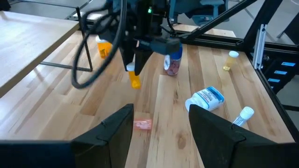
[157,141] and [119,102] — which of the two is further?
[119,102]

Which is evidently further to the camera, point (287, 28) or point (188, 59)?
point (287, 28)

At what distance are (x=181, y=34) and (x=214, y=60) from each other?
0.162 metres

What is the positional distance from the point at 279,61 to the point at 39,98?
832mm

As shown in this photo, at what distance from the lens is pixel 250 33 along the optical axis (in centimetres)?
54.5

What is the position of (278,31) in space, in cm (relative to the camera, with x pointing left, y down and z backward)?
(-248.8, -104.5, -290.2)

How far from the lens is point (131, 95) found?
0.397 m

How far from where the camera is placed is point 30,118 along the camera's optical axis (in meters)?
0.329

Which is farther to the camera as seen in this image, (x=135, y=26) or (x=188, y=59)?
(x=188, y=59)

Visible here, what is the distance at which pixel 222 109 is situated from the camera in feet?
1.265

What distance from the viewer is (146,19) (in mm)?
255

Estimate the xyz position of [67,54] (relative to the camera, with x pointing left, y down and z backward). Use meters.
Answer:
(0.277, -0.104, -0.504)

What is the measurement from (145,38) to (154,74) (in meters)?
0.200

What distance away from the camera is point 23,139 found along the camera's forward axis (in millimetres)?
297

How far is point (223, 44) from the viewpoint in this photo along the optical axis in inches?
23.27

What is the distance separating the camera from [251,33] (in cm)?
54.3

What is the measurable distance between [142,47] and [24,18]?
0.293 metres

